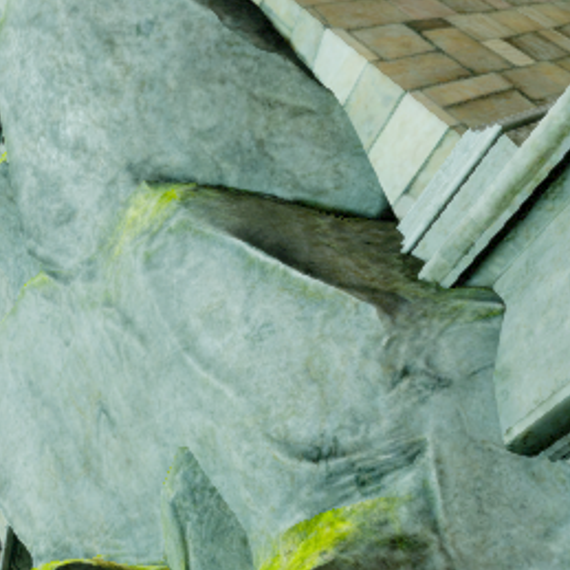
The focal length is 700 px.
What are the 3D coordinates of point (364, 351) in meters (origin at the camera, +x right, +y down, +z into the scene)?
(0.35, 0.31, 3.37)

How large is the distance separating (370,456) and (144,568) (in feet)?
5.34

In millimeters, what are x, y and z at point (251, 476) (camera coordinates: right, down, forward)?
(-187, 969, 3583)

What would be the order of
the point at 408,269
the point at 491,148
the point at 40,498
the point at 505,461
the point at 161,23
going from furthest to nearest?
the point at 40,498 > the point at 161,23 > the point at 408,269 > the point at 491,148 > the point at 505,461

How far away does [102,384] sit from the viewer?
15.0 ft

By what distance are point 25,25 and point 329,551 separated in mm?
4399

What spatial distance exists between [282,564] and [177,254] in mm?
1727

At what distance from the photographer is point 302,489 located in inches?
133

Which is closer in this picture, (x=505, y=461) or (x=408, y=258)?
(x=505, y=461)

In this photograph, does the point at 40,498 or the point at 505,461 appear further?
the point at 40,498

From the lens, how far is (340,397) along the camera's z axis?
11.0 feet

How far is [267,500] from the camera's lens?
352 cm

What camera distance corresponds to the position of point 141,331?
421cm

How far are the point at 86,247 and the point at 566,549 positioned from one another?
3357 millimetres

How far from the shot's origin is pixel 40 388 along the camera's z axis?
5.21 metres

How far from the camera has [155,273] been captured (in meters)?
4.05

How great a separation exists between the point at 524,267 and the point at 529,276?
0.07 metres

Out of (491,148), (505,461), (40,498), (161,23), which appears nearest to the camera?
(505,461)

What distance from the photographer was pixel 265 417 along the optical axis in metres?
3.53

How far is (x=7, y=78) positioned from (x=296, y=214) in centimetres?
287

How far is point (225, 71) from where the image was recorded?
453cm

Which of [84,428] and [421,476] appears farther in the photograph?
[84,428]

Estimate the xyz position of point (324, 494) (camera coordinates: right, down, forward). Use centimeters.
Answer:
(16, 97, 334)
